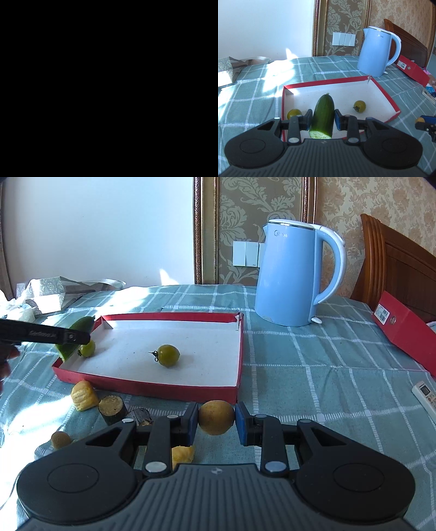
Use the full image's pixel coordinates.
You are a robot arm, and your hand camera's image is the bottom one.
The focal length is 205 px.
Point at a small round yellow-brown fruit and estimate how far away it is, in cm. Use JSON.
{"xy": [216, 417], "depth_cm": 12.3}
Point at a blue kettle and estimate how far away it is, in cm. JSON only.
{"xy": [291, 275], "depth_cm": 37.7}
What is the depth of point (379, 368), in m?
0.314
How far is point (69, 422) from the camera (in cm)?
22.7
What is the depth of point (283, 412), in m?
0.253
